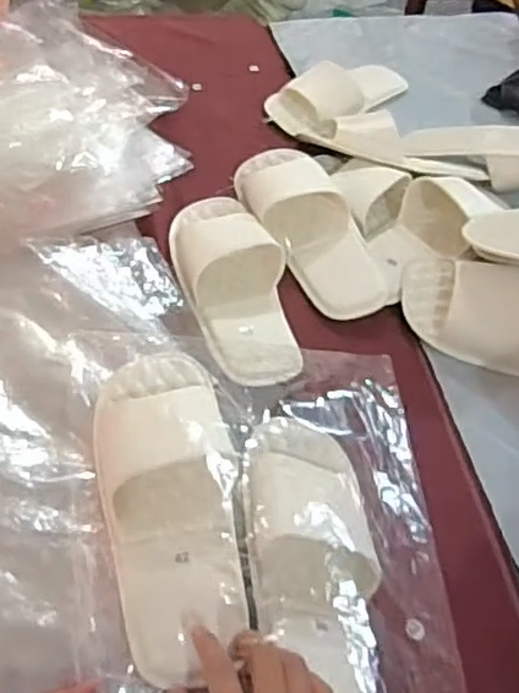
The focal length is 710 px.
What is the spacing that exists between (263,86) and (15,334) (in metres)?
0.513

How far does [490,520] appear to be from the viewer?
61.7cm

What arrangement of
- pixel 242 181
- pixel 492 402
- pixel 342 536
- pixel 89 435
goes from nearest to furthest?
pixel 342 536
pixel 89 435
pixel 492 402
pixel 242 181

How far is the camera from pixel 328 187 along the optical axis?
2.501 feet

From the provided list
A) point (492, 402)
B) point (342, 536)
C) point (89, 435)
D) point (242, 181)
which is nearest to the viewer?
point (342, 536)

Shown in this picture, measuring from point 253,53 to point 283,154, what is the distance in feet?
0.884

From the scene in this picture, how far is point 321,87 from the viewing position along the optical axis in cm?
88.5

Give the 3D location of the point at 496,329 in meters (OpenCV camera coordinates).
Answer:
(0.210, -0.020, 0.678)

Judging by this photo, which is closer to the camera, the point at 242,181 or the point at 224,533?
the point at 224,533

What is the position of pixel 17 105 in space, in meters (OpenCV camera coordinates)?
(-0.254, -0.253, 0.689)

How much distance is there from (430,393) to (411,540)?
0.531 ft

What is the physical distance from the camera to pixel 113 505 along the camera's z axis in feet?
1.728

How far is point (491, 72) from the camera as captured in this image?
98.1cm

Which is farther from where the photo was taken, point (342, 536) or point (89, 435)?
point (89, 435)

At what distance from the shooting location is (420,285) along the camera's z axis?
727mm

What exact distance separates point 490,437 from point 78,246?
0.411m

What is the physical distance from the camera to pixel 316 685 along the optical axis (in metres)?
0.456

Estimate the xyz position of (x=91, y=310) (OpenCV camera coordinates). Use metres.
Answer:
(-0.153, -0.034, 0.623)

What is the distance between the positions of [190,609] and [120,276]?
0.991ft

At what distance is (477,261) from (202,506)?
39.0 cm

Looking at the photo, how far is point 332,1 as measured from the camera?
1303 mm

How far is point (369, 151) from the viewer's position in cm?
79.8
